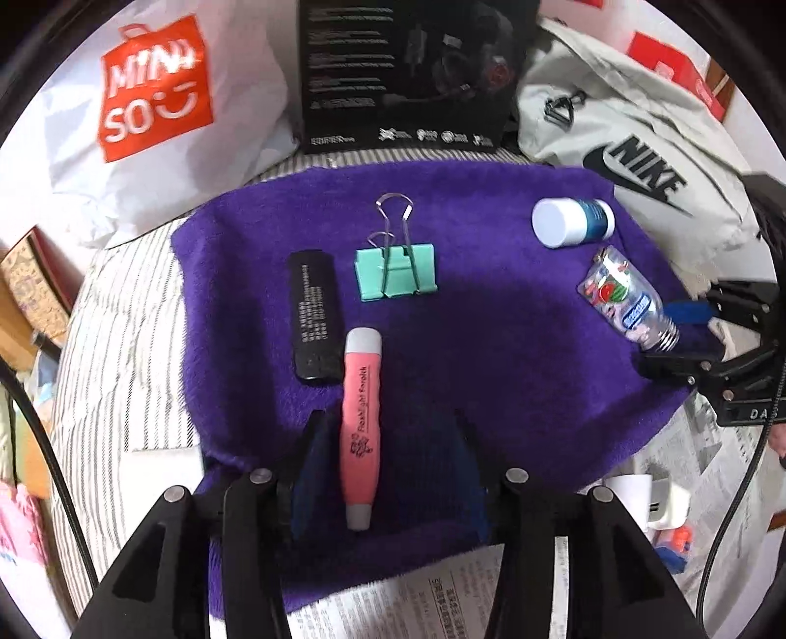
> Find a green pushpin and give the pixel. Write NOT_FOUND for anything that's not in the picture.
NOT_FOUND
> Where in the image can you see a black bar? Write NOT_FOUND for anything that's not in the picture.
[314, 314]
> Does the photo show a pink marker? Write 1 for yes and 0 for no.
1
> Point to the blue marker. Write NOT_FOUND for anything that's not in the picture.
NOT_FOUND
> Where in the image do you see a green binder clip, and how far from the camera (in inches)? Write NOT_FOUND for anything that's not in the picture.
[396, 274], 6 inches
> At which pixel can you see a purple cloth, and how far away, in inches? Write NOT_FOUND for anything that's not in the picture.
[491, 344], 6 inches
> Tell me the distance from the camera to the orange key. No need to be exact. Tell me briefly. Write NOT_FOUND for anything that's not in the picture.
NOT_FOUND
